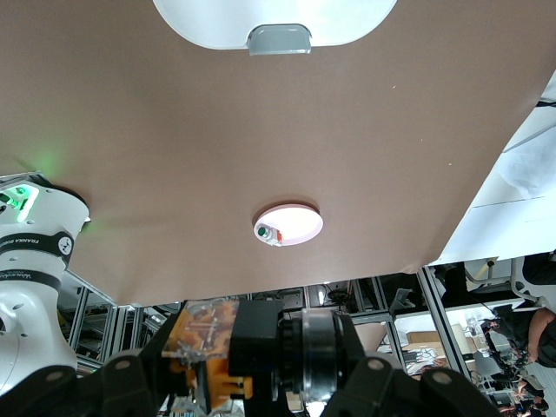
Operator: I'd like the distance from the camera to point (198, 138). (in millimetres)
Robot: Estimated at 632 millimetres.
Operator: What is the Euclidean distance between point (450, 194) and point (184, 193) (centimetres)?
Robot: 66.7 centimetres or so.
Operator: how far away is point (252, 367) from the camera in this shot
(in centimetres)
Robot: Approximately 11.6 centimetres.
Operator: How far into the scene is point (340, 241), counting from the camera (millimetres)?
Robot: It's about 1021 millimetres away.
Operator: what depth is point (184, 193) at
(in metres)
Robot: 0.760 metres, roughly.
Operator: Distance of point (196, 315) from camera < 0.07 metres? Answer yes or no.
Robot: No
